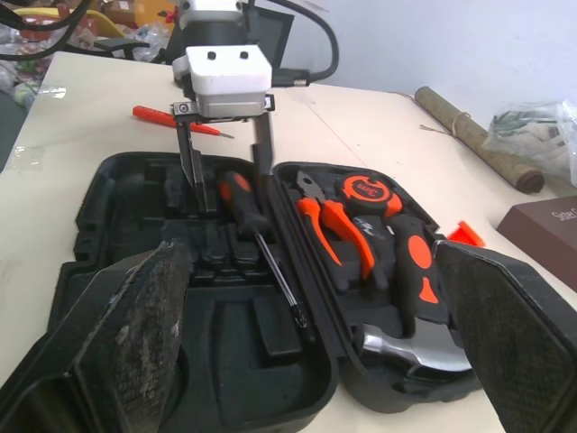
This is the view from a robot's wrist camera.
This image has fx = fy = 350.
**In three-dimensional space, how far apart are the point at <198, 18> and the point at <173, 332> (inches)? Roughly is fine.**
9 inches

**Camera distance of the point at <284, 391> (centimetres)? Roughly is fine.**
19 centimetres or so.

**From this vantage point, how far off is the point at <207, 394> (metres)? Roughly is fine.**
The camera is 0.17 metres from the point at <207, 394>.

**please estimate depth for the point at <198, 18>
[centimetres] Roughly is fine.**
Looks like 24 centimetres.

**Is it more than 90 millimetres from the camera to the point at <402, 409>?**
Yes.

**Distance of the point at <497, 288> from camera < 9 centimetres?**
Yes.

